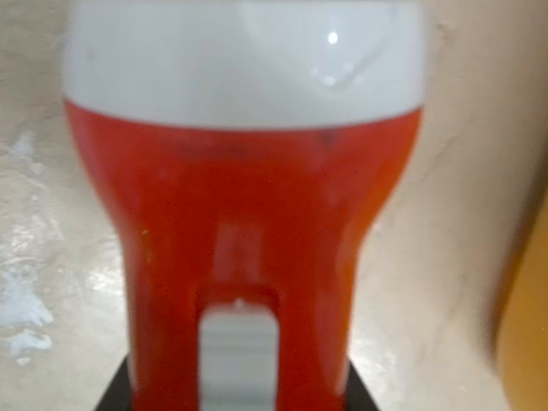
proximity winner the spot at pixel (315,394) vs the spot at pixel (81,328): spot at pixel (315,394)
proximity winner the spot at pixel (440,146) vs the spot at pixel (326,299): spot at pixel (326,299)
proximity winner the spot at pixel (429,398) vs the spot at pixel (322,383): spot at pixel (322,383)
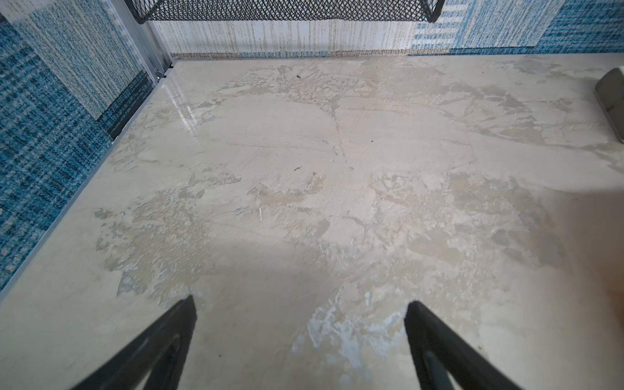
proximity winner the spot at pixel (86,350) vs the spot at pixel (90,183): spot at pixel (86,350)
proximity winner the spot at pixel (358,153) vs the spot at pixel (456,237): spot at pixel (456,237)
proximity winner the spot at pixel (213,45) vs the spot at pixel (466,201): spot at pixel (466,201)
